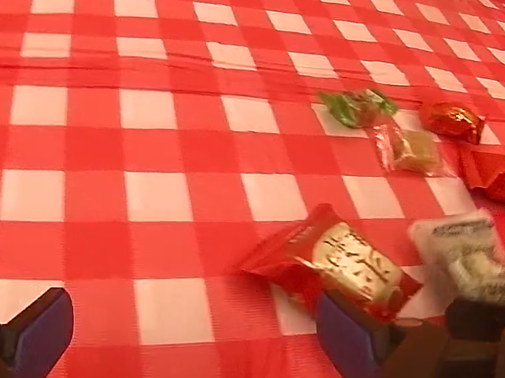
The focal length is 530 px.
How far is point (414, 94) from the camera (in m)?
0.326
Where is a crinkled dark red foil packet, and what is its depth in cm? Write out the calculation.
Pixel: (313, 257)
Edge pixels: (304, 304), (362, 237)
Size in the image = sqrt((362 - 304)^2 + (304 - 237)^2) = 89 px
Real size ≈ 3.4 cm
Distance from the camera = focal length * real size / size in the image = 530 * 3.4 / 89 = 20.2 cm
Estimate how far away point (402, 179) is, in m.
0.268
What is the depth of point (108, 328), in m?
0.183
